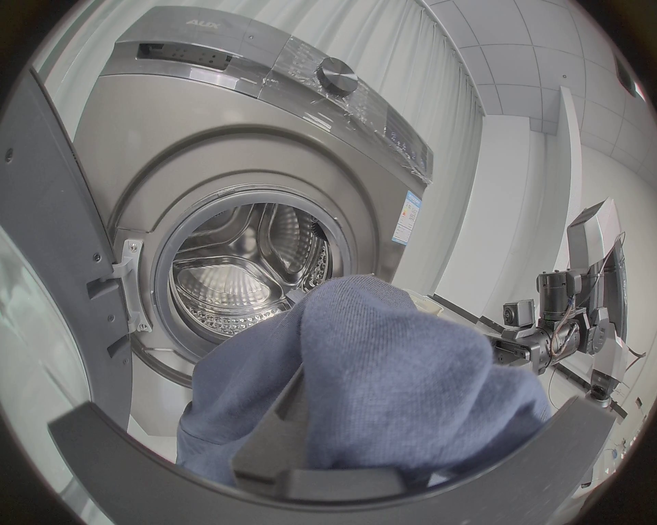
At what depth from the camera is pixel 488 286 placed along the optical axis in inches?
66.92

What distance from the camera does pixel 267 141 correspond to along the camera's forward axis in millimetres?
179

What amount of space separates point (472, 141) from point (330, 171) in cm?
257.7

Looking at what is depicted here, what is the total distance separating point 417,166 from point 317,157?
21.6cm

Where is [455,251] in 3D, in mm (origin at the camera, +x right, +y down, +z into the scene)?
(1691, -149, 2032)

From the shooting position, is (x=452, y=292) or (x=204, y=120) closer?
(x=204, y=120)

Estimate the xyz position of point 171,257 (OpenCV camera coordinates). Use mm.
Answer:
(-184, -6, 165)

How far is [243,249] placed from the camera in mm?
480

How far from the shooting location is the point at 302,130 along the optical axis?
0.19 meters

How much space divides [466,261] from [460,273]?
0.18 meters

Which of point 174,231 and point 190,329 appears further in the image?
point 190,329

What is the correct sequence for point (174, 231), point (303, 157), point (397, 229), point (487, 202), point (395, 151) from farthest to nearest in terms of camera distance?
point (487, 202) → point (397, 229) → point (395, 151) → point (303, 157) → point (174, 231)

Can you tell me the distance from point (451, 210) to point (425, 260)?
65.2cm

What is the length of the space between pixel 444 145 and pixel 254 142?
177.9 centimetres

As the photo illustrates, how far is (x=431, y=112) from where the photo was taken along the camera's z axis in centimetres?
99.9

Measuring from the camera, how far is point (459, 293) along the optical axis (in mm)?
1970

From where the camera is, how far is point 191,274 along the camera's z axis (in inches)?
16.85

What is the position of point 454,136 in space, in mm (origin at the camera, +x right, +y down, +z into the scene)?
(1237, -1238, 1266)

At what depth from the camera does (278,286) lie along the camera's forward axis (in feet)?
1.95

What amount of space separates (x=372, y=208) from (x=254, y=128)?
0.713 ft

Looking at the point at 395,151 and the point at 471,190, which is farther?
the point at 471,190

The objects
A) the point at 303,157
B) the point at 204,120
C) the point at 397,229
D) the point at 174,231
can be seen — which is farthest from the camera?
the point at 397,229

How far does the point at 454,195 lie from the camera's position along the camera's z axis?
1.61 meters
